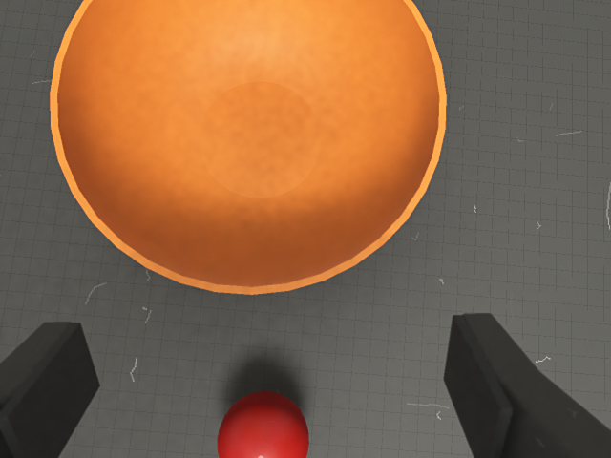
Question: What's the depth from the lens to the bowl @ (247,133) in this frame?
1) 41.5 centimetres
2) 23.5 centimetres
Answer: 2) 23.5 centimetres

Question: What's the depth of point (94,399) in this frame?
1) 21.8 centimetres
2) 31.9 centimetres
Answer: 1) 21.8 centimetres

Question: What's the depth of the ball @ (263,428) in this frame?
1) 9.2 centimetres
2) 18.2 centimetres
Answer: 2) 18.2 centimetres

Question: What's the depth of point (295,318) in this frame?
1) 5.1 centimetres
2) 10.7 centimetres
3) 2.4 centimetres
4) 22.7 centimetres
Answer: 4) 22.7 centimetres

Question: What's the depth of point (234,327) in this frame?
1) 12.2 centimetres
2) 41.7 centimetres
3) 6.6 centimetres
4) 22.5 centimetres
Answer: 4) 22.5 centimetres

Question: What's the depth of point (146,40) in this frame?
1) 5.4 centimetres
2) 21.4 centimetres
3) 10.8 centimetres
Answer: 2) 21.4 centimetres

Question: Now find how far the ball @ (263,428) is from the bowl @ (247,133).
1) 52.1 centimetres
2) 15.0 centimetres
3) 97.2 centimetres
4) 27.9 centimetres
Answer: 2) 15.0 centimetres

